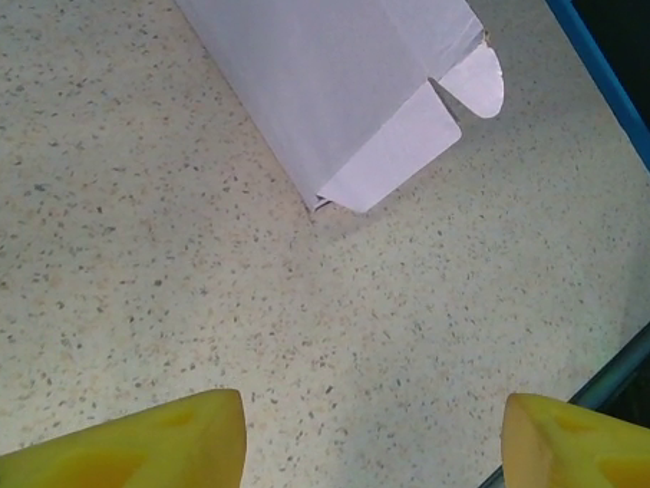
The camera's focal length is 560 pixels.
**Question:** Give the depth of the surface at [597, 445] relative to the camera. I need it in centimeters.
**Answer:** Depth: 7.0cm.

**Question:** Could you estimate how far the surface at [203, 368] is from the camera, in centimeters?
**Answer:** About 29.3cm from the camera.

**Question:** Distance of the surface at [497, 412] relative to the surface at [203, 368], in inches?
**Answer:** Approximately 7.9in.

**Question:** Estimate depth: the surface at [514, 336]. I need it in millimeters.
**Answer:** 404mm, roughly.

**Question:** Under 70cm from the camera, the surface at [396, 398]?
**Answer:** Yes.

